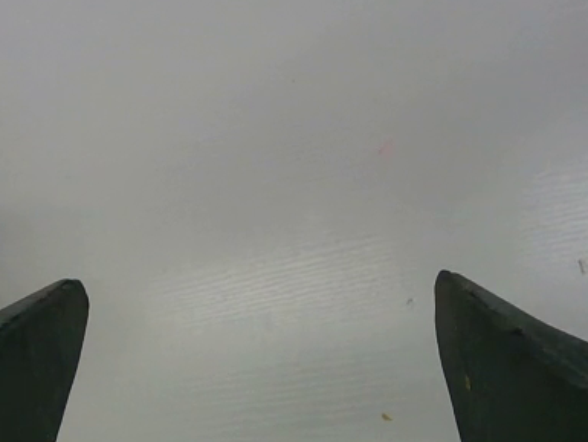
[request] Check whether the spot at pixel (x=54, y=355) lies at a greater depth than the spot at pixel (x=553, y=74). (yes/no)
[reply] No.
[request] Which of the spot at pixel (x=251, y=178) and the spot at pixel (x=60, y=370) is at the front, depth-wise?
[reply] The spot at pixel (x=60, y=370).
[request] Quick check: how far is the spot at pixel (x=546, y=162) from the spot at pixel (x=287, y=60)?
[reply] 0.167 metres.
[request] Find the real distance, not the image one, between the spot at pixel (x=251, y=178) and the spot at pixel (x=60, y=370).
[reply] 0.263 metres.
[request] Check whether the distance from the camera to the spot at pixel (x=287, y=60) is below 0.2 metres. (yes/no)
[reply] No.
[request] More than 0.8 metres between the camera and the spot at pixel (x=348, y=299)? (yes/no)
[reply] No.
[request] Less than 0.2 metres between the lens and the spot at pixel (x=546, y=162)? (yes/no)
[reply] No.
